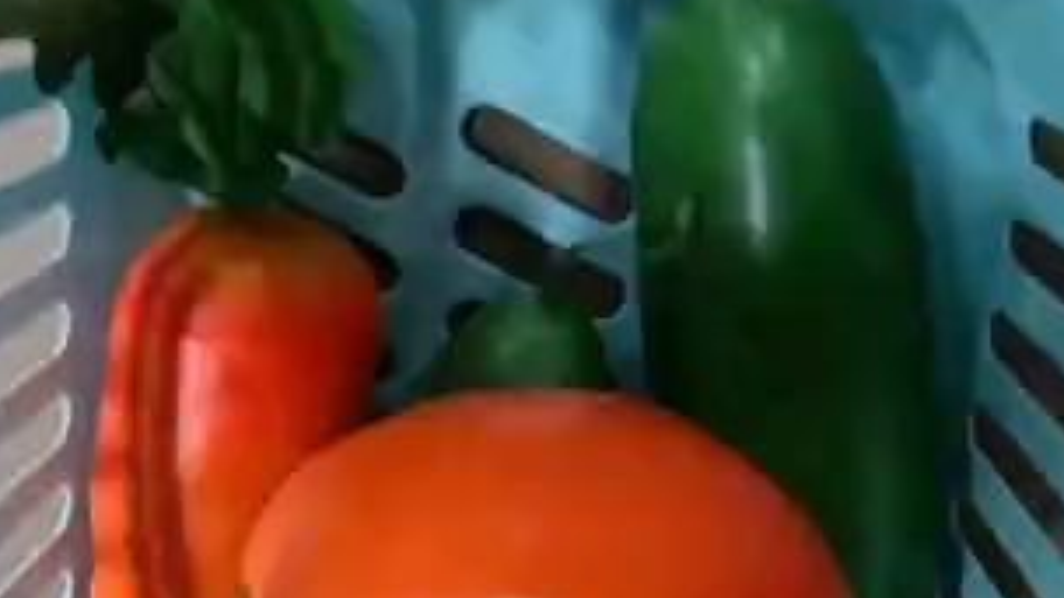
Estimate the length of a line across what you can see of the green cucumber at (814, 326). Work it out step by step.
True size ≈ 4.5 cm
Edges: (645, 340), (932, 317)
Size in the image = sqrt((932 - 645)^2 + (340 - 317)^2) = 288 px
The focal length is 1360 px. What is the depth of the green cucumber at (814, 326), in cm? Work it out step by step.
Distance = focal length * true size / size in the image = 1360 * 4.5 / 288 = 21.2 cm
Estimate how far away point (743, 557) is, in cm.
12.3
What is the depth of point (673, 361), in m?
0.214
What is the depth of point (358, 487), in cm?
12.9
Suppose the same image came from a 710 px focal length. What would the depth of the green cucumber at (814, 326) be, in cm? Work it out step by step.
Distance = focal length * true size / size in the image = 710 * 4.5 / 288 = 11.1 cm
